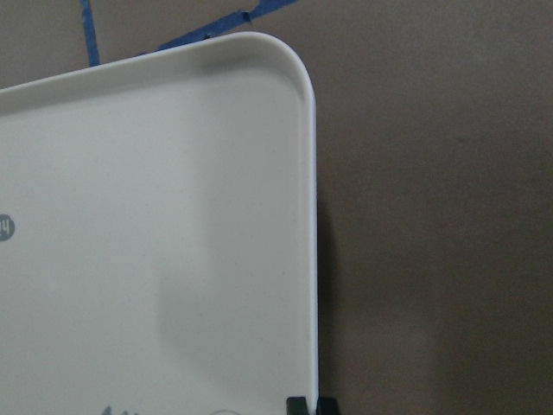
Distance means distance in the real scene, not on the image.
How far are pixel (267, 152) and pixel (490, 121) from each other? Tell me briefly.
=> The distance of pixel (267, 152) from pixel (490, 121) is about 11.5 centimetres.
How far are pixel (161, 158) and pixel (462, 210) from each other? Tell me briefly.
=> The distance of pixel (161, 158) from pixel (462, 210) is about 16.0 centimetres.
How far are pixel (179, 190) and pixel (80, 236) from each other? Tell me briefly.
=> The distance of pixel (179, 190) from pixel (80, 236) is about 6.9 centimetres.
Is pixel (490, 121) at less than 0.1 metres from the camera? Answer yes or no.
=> No
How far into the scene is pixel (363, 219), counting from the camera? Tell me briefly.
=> Measured from the camera, pixel (363, 219) is 22.6 centimetres away.
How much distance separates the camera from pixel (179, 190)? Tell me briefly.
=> The distance from the camera to pixel (179, 190) is 20.6 centimetres.
